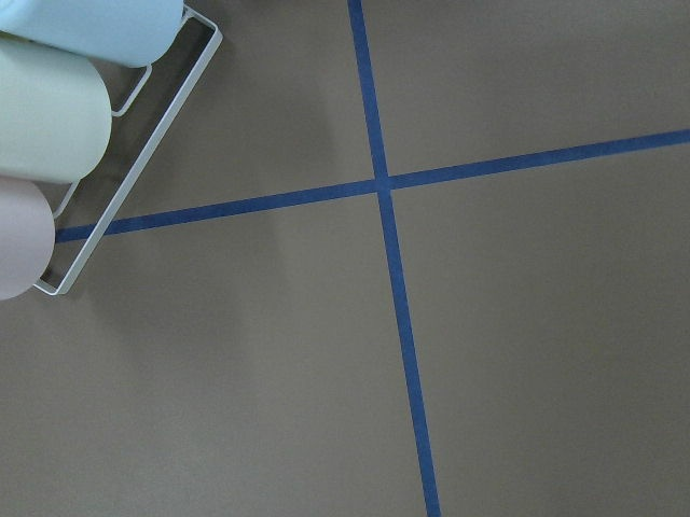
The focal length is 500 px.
The point at (422, 487) has a depth from the camera of 374 mm.
From where the picture was taken, the point at (194, 345) is about 375 mm away.
As far as I can tell, the point at (314, 235) is 371 mm from the camera.
The photo places the point at (120, 171) at a depth of 371 mm.
The distance separating the point at (422, 487) and the point at (248, 287) is roughly 198 mm.
From the viewpoint of this photo, the point at (248, 287) is 373 mm away.
